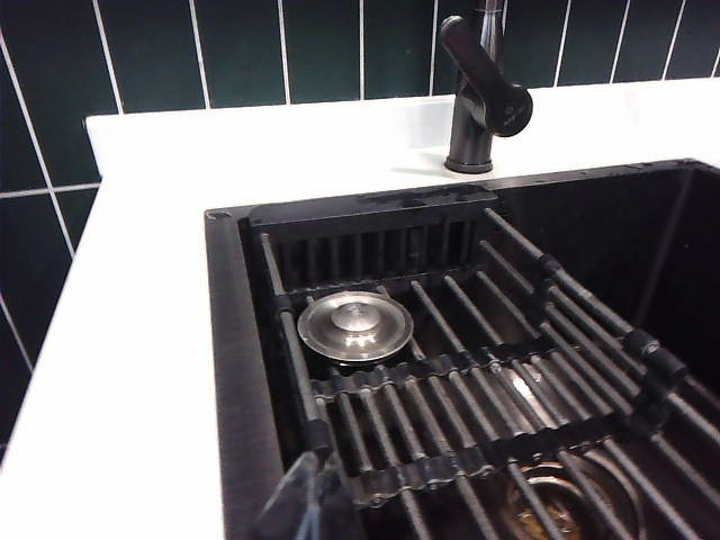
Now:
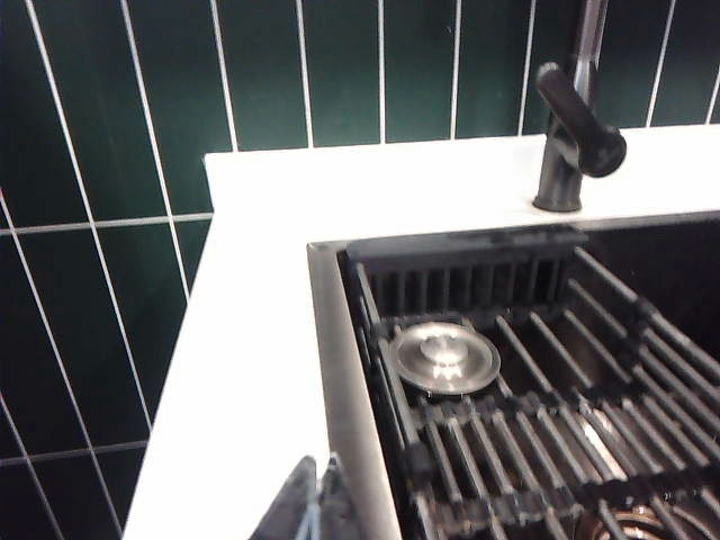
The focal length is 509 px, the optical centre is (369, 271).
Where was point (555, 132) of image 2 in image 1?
[463, 90]
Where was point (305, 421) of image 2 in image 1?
[193, 406]
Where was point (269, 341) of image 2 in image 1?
[157, 321]
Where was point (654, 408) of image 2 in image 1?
[560, 362]
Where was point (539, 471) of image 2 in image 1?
[450, 434]
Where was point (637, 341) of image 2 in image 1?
[543, 297]
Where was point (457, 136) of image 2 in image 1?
[366, 96]
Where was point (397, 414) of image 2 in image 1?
[299, 390]
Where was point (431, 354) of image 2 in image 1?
[343, 324]
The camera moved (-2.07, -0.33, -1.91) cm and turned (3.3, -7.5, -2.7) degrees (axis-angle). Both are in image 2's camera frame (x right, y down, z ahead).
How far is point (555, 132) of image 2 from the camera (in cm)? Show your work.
Match in image 1: (463, 90)
Lens distortion: small
With the camera's turn undone = (463, 90) rotated by (-3.3, 7.5, 2.7) degrees = (540, 123)
Parallax in x = 540 - 555 = -15 px
Pixels from centre = 540 - 369 = 171 px
Depth = (focal length * move right - pixels from centre * move ahead) / parallax = (509 * (-2.07) - 171 * (-1.91)) / (-15) = (-1053.63 - (-326.61)) / (-15) = -727.02 / (-15) = 48.5 cm
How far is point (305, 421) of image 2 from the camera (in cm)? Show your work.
Match in image 1: (193, 406)
Lens distortion: small
With the camera's turn undone = (193, 406) rotated by (-3.3, 7.5, 2.7) degrees = (256, 426)
Parallax in x = 256 - 305 = -49 px
Pixels from centre = 256 - 369 = -113 px
Depth = (focal length * move right - pixels from centre * move ahead) / parallax = (509 * (-2.07) - (-113) * (-1.91)) / (-49) = (-1053.63 - 215.83) / (-49) = -1269.46 / (-49) = 25.9 cm
